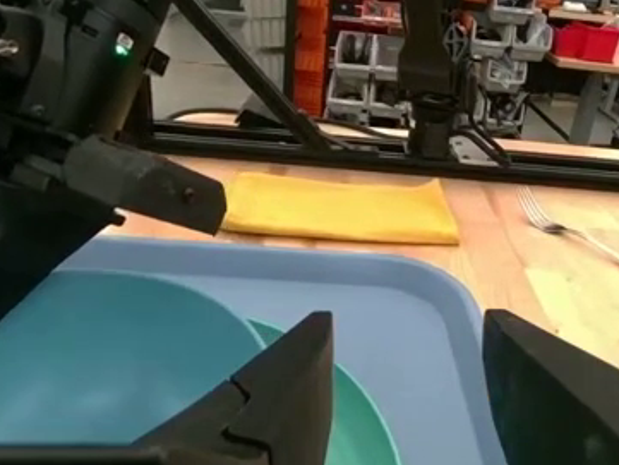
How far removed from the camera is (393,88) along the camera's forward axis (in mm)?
2232

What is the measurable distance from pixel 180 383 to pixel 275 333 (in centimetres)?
7.9

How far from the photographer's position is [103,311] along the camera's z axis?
26.3 cm

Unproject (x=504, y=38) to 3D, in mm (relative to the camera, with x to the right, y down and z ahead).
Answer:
(737, -728, 2030)

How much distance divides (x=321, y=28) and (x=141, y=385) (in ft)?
7.807

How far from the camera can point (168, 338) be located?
265mm

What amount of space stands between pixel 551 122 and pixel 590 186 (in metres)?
3.546

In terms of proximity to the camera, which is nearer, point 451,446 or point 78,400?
point 78,400

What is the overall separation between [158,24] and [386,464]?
222 millimetres

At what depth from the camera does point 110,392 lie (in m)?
0.260

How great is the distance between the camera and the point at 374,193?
59.2cm

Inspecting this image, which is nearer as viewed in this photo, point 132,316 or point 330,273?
point 132,316

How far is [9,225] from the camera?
230 mm

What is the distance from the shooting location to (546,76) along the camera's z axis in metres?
2.210

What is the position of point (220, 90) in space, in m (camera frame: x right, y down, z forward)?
(-0.548, -0.886, 3.511)

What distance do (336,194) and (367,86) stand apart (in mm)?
1766

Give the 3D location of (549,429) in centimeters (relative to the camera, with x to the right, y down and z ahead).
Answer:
(3.3, 2.8, 7.4)

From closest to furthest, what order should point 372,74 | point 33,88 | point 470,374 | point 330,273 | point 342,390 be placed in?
point 33,88 → point 342,390 → point 470,374 → point 330,273 → point 372,74

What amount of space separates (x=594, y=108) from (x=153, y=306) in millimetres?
2598

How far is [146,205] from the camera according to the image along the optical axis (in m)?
0.195

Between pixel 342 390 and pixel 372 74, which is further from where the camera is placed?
pixel 372 74

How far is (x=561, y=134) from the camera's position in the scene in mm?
3727

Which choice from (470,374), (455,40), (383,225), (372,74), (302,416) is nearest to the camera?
(302,416)
